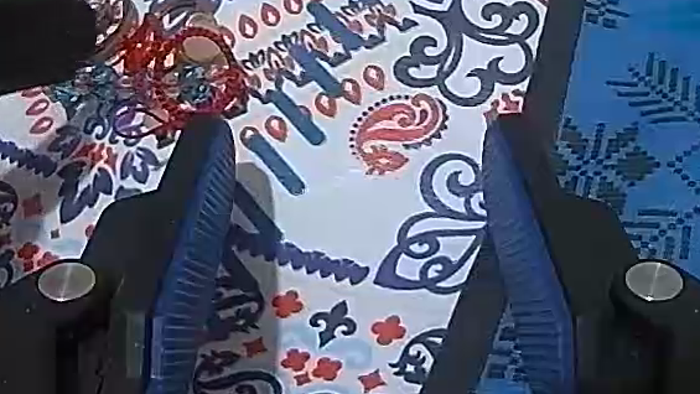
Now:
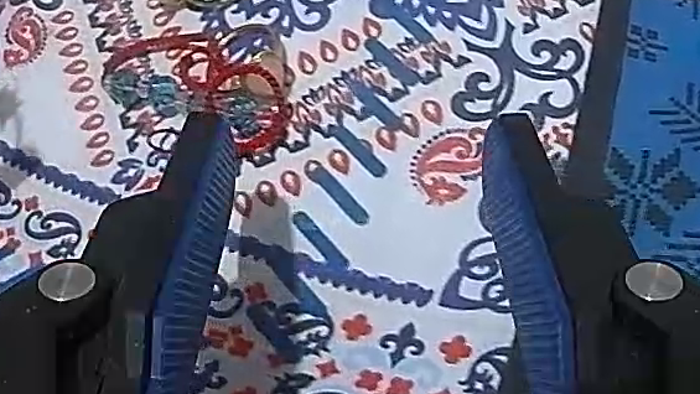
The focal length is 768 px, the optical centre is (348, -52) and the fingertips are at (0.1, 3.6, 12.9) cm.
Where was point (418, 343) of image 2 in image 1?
[349, 323]
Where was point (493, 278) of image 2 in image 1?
[433, 256]
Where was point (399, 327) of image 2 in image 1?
[331, 305]
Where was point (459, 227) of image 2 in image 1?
[399, 200]
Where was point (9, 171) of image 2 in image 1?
out of view
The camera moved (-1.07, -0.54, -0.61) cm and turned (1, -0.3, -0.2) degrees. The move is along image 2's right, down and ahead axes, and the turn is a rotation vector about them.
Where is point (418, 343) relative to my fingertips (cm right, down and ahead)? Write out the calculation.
In image 1: (349, 323)
Lens distortion: too large to triangulate
Depth ≈ 11.2 cm
Right of the camera ≈ 1.1 cm
Down from the camera ≈ 6.4 cm
Offset = (right, down, depth) - fingertips = (1.1, 6.4, 11.2) - (0.1, 3.6, 12.9) = (1.0, 2.8, -1.7) cm
Would the fingertips close on that exact spot? no
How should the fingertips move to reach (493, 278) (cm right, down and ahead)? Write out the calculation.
In image 1: (433, 256)
Lens distortion: too large to triangulate
Depth ≈ 12.0 cm
Right of the camera ≈ 2.5 cm
Down from the camera ≈ 5.6 cm
Offset = (right, down, depth) - fingertips = (2.5, 5.6, 12.0) - (0.1, 3.6, 12.9) = (2.4, 2.0, -0.9) cm
Would the fingertips close on that exact spot? maybe
